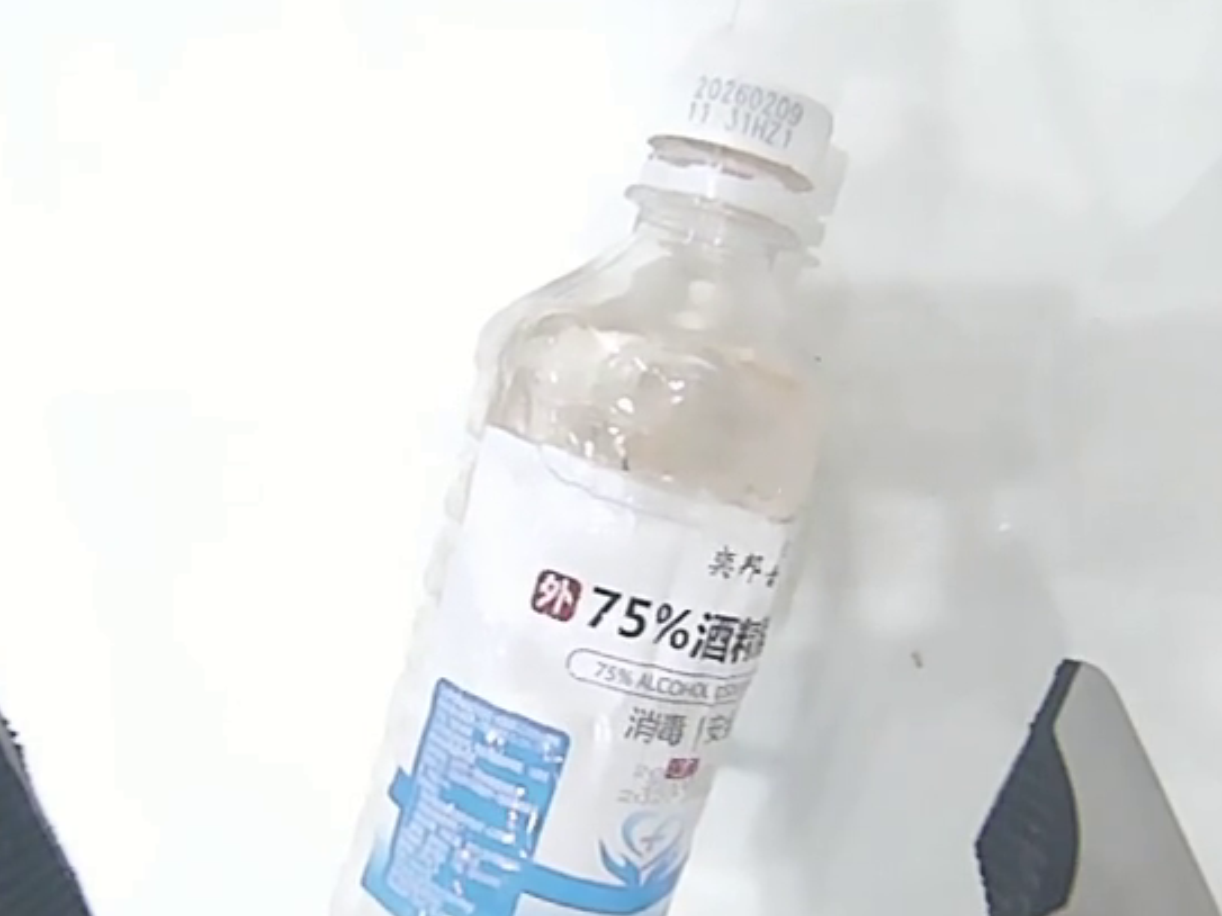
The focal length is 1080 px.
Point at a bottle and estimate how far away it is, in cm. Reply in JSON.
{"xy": [611, 563], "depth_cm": 16.9}
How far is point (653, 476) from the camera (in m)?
0.166
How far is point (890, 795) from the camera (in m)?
0.238
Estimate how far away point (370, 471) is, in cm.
23.8
